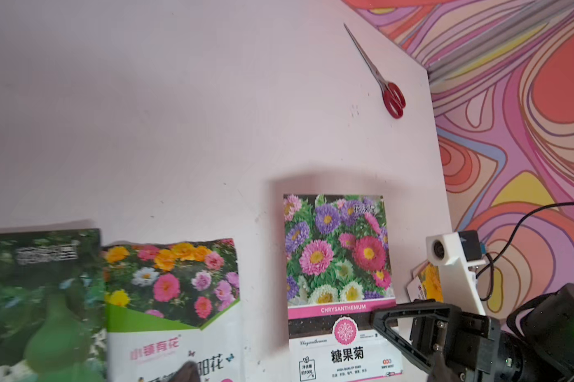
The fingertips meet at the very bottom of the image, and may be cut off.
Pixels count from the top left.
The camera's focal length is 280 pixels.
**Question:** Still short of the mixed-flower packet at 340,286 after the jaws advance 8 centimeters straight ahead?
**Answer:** yes

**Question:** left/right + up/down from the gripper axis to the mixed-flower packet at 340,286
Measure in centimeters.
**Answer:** Move 3.0 centimeters right and 8.7 centimeters down.

